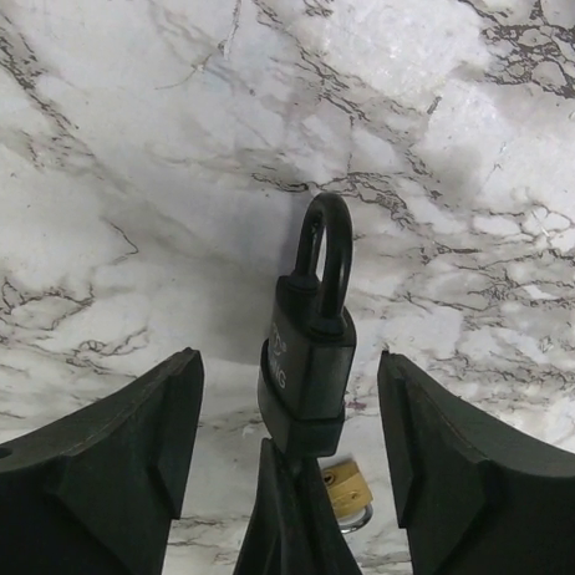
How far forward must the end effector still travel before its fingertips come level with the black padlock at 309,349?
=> ~7 millimetres.
